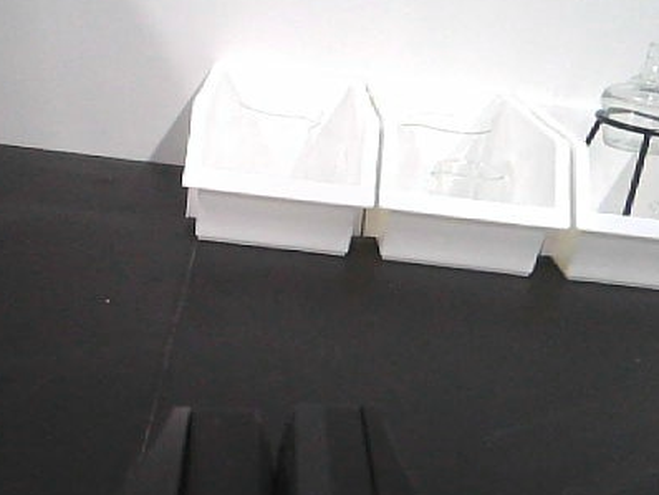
From where the camera stands, is the surface at x=643, y=120 or the surface at x=547, y=363 closer?
Answer:
The surface at x=547, y=363
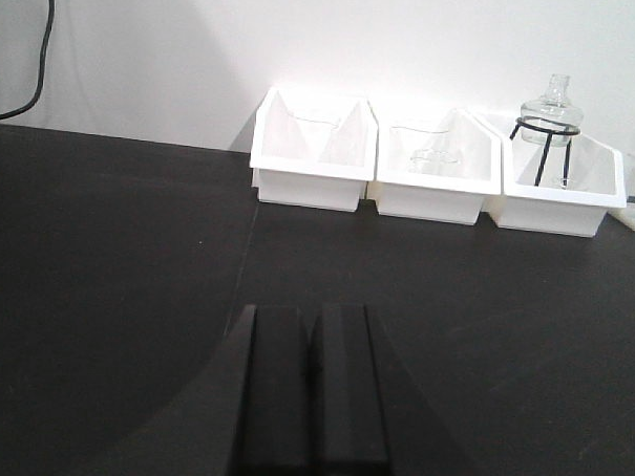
From where the camera stands, is the surface at x=323, y=195 or the surface at x=283, y=458 closer?
Answer:
The surface at x=283, y=458
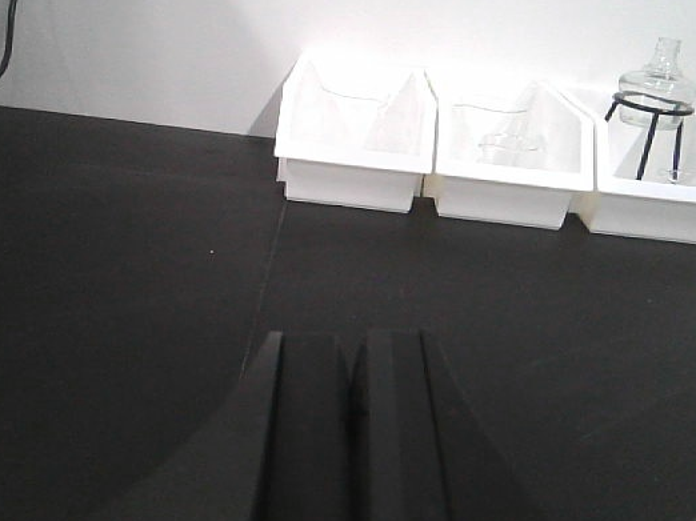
From where the camera stands, is the surface at x=628, y=485 or the surface at x=527, y=27 closer?
Answer:
The surface at x=628, y=485
